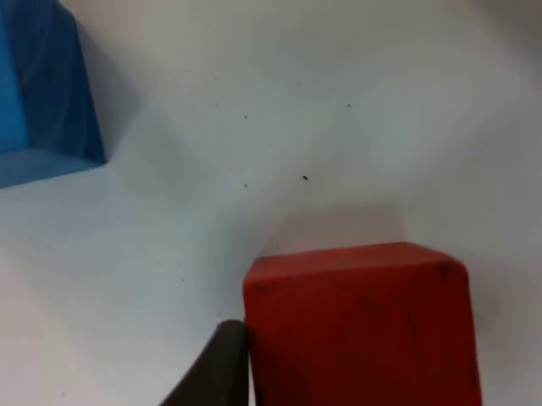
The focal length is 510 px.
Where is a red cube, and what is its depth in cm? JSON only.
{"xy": [360, 325], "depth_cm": 11.4}
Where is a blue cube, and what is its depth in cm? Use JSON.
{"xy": [38, 94], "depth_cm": 12.6}
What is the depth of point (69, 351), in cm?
16.4
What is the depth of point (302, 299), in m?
0.115
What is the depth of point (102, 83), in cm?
16.3
